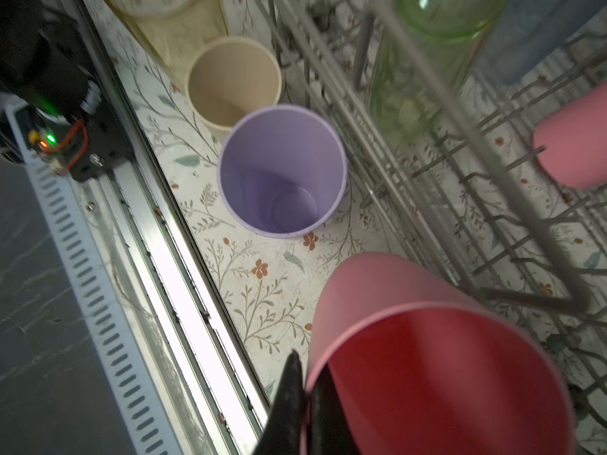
Query: How far does point [500, 144] sit from point [299, 142] (cm)? Roughly is fine.
Result: 26 centimetres
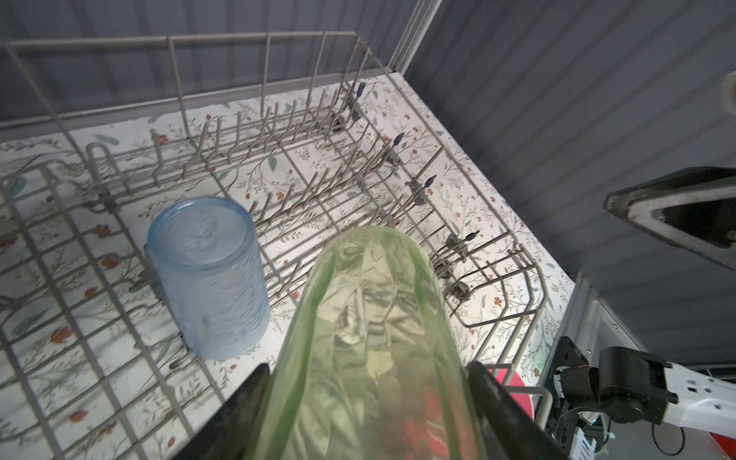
Query: How far does point [632, 368] sit from point [554, 94] (cm)? Roughly is fine.
Result: 49 centimetres
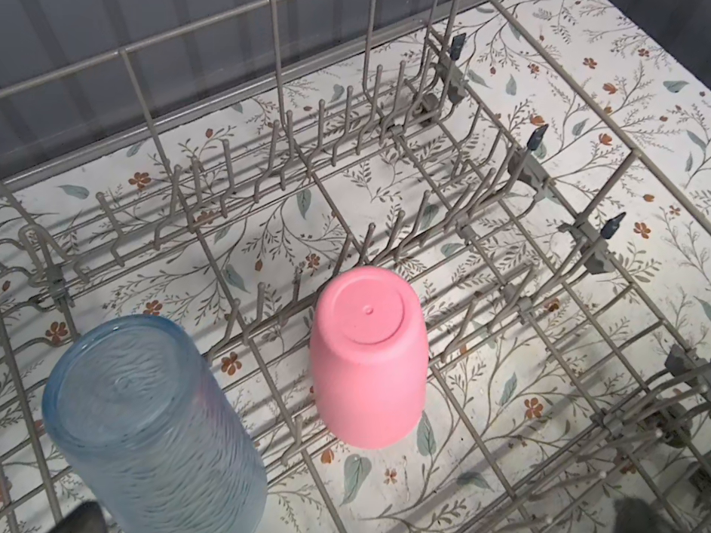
Query: How far does point [450, 151] sit from point [643, 450] (cm)? Roughly is fine.
Result: 30 centimetres
